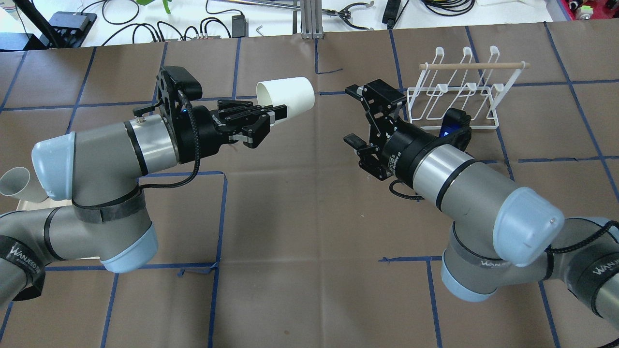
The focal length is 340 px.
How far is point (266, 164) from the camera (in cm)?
89.8
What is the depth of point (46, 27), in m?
1.184
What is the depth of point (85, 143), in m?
0.398
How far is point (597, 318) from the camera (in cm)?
70.9
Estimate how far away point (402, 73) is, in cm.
99.5
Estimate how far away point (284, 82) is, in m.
0.582
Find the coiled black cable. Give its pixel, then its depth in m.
(445, 7), 1.208 m
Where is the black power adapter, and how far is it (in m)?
(239, 23), 1.214 m
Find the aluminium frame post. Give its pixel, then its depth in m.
(311, 26), 1.026 m
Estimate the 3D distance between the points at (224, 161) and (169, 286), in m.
0.335
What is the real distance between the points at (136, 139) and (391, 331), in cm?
61.8
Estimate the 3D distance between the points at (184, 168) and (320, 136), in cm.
37.9
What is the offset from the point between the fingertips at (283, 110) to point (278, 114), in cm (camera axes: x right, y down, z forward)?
-0.7, 1.0, -2.0
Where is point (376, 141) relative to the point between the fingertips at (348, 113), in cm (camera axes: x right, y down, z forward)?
3.5, 5.1, -5.3
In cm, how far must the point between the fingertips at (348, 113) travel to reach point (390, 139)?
12.5
